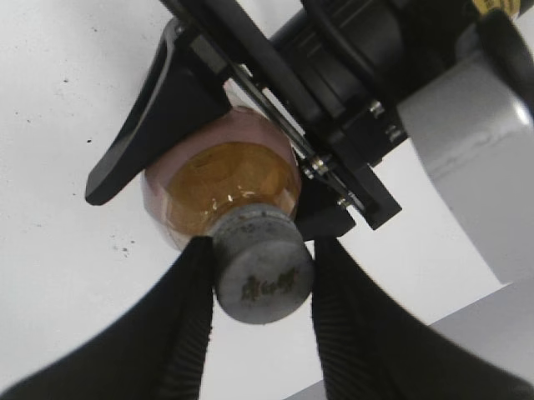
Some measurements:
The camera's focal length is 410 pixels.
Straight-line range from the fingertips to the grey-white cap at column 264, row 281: 0.013 meters.
